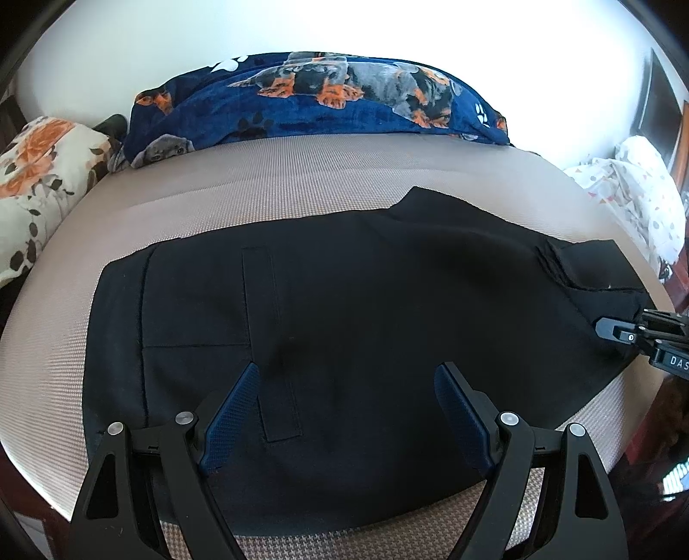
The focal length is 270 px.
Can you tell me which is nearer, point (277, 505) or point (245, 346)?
point (277, 505)

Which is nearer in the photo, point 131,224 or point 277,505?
point 277,505

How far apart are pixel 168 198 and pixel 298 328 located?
0.267 m

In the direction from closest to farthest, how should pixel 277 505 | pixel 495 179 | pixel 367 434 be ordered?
pixel 277 505 → pixel 367 434 → pixel 495 179

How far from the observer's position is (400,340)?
0.145 m

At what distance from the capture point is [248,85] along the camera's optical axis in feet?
1.078

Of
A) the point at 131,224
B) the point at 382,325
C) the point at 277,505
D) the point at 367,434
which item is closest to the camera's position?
the point at 277,505

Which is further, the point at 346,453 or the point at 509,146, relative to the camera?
the point at 509,146

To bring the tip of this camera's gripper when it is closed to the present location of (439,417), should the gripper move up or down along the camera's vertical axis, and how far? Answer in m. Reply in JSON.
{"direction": "down", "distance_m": 0.030}

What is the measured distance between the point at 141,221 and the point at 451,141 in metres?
0.557

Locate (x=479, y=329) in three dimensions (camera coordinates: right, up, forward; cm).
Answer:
(8.7, -2.4, 15.5)

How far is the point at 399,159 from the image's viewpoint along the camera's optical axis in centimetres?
34.8

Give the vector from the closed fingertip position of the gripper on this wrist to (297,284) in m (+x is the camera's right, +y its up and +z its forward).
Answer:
(-0.028, 0.039, 0.021)

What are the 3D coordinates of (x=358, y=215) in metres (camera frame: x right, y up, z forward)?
(0.010, 0.058, 0.194)

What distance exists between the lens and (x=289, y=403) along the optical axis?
11.7 cm

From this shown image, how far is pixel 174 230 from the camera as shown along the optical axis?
0.222m

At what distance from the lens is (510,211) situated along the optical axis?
0.936ft

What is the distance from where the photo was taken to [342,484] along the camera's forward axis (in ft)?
0.317

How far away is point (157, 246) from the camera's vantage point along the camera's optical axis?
0.144m

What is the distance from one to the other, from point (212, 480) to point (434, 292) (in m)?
0.166

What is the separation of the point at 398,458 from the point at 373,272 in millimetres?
110

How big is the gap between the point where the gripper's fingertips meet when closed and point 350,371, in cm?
0.7

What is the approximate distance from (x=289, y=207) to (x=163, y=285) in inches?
5.97

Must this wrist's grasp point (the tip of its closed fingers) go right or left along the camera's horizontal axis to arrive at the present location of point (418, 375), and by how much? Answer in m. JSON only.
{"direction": "right", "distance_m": 0.039}

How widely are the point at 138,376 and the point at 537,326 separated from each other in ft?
0.842

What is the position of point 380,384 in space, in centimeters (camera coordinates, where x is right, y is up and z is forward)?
(1.8, -4.7, 13.0)

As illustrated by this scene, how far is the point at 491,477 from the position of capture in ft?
0.168
